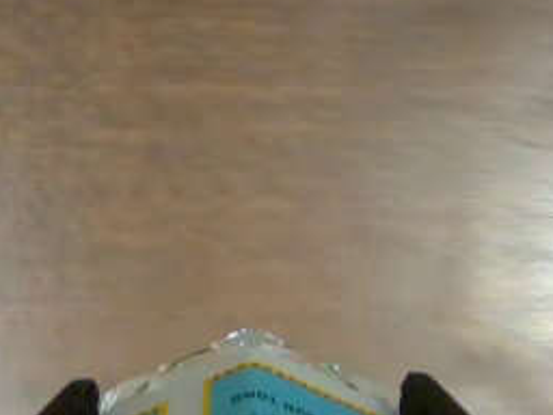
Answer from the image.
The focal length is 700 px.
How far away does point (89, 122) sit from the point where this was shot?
Approx. 159 millimetres.
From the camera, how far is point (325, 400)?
Approx. 85 millimetres.
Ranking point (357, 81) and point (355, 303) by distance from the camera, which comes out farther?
Point (355, 303).
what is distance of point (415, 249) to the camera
Approx. 185 millimetres.
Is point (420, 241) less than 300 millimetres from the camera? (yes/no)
Yes.
